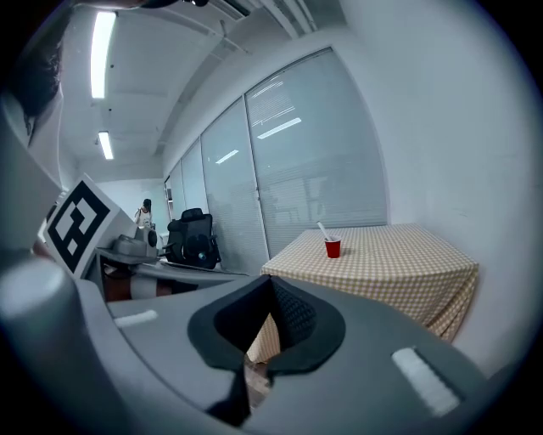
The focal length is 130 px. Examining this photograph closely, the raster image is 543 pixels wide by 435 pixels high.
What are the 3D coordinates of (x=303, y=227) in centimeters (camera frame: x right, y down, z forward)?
(27.3, 11.8, 107.6)

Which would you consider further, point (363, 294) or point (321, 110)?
point (321, 110)

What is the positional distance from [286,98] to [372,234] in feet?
4.34

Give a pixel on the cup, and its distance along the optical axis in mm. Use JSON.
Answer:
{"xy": [332, 249], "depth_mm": 466}

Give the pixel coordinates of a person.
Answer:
(145, 212)

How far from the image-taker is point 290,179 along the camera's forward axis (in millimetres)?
1082

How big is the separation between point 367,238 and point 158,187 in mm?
5167

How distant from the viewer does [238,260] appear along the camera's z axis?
168.1 cm

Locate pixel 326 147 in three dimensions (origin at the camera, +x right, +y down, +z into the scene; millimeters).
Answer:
(417, -503, 871)

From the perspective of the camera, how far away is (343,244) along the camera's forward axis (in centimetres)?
58.0

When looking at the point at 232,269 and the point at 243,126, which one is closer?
the point at 243,126

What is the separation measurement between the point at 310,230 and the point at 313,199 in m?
0.25

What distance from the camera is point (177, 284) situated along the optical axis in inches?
2.78

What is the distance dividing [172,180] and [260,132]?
3.17 metres

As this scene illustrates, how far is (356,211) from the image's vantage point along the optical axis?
82.0 centimetres

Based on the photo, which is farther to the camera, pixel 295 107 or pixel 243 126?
pixel 243 126

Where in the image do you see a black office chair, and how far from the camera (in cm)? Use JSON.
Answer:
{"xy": [196, 238], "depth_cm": 161.1}

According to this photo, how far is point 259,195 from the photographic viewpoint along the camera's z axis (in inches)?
51.03

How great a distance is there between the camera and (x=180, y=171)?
2539 millimetres

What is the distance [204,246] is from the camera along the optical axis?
1591 millimetres
